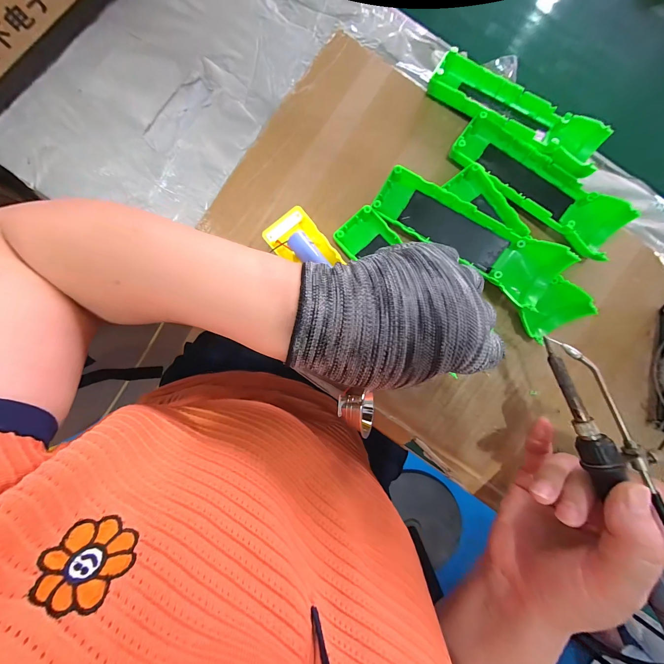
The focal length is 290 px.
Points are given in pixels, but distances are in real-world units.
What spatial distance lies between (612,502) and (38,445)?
0.31m

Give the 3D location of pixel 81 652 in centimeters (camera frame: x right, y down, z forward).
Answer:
(-9.2, 11.7, 10.5)

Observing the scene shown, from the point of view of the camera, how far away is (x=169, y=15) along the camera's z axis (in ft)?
0.88

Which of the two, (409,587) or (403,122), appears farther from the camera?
(403,122)

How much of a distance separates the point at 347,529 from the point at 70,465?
6.61 inches

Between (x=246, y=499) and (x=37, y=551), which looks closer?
(x=37, y=551)

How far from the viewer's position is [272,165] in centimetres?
26.4

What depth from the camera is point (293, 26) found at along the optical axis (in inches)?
10.77

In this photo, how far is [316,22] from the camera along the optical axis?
274 mm

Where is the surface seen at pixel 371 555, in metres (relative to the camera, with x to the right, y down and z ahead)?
(0.028, 0.158, 0.202)

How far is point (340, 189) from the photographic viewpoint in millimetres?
268

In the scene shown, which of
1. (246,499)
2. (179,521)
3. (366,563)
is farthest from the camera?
(366,563)

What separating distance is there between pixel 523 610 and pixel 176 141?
46.9 cm

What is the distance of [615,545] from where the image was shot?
0.16 meters

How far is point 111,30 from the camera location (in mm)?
267

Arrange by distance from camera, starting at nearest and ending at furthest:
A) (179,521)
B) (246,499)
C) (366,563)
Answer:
1. (179,521)
2. (246,499)
3. (366,563)

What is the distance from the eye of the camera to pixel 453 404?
26.8 centimetres

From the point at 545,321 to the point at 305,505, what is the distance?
0.25 meters

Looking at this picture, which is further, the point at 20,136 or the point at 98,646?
the point at 20,136

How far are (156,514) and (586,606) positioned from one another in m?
0.25

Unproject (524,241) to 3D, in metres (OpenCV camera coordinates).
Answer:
(0.154, -0.072, 0.229)

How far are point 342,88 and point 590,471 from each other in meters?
0.36

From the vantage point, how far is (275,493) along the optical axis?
0.597ft
